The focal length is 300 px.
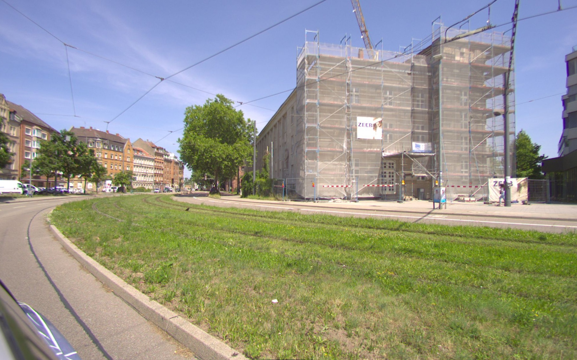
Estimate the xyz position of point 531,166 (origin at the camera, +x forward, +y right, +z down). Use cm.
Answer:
(6408, 5279, -252)

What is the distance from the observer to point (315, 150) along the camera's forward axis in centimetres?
2559

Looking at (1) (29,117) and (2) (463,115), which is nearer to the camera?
(2) (463,115)

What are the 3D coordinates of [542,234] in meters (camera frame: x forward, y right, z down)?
(8.15, 7.04, 1.48)

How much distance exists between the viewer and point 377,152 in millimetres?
27011

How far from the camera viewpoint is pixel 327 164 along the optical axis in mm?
27407

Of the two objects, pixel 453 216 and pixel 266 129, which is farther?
pixel 266 129

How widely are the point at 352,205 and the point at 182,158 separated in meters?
35.4

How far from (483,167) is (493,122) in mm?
4256

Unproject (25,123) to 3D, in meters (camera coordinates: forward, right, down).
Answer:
(68.74, -59.34, -12.46)

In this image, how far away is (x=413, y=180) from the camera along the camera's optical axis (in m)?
29.3

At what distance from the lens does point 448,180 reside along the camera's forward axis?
25.9 metres

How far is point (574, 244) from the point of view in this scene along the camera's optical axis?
7.39 meters

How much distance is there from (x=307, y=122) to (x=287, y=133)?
10.3 m

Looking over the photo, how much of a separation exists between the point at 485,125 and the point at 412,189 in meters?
8.69

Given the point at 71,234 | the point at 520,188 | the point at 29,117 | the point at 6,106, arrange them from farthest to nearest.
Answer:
the point at 29,117 > the point at 6,106 > the point at 520,188 > the point at 71,234

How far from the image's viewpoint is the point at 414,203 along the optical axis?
24.4 m

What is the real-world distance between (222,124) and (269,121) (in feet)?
36.1

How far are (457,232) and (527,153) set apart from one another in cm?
7089

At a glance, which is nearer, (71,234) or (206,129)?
(71,234)

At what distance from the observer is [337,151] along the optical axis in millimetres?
26229

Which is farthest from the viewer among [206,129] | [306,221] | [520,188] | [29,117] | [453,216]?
[29,117]

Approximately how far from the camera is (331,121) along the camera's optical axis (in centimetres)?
2762
